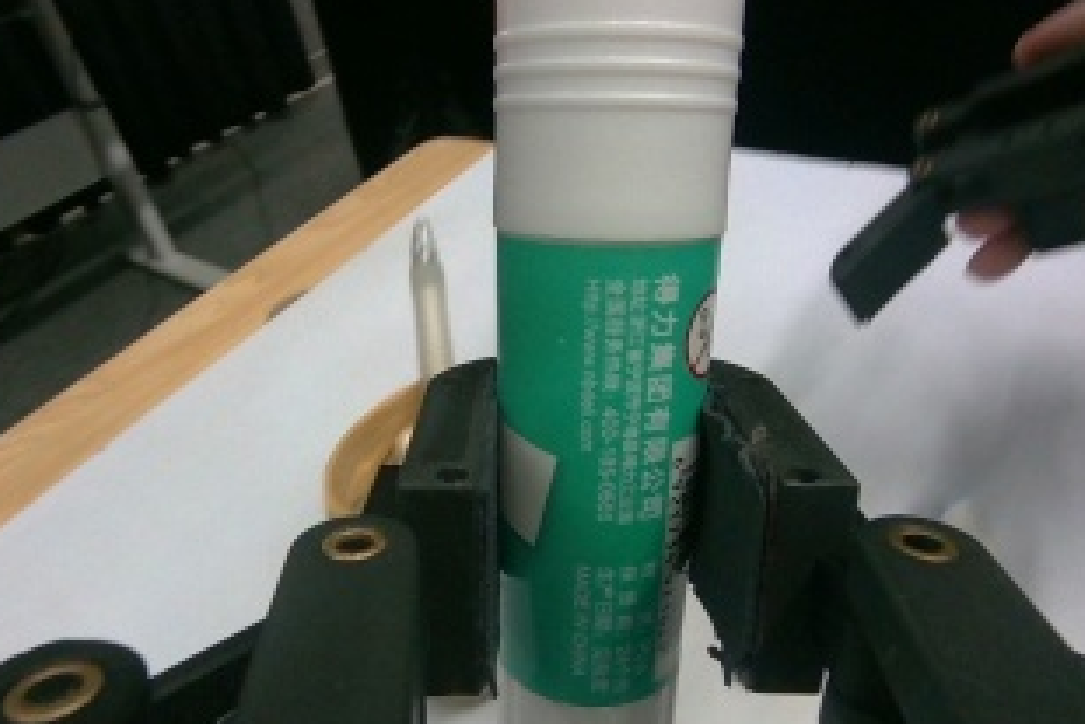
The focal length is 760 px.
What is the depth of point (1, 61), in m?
1.43
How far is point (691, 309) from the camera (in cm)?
8.6
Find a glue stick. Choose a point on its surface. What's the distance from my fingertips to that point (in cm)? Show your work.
Where the fingertips would meet: pixel (586, 450), depth: about 11.4 cm
Glue stick: pixel (617, 47), depth: about 7.5 cm
Ahead = object depth - fingertip depth = 7.5 - 11.4 = -3.9 cm
Right of the fingertips: about 0.0 cm
Down from the fingertips: about -4.3 cm
Distance = sqrt(ahead^2 + right^2 + down^2) = sqrt((-3.9)^2 + 0.0^2 + (-4.3)^2) = 5.8 cm
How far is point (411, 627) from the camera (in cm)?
6.0
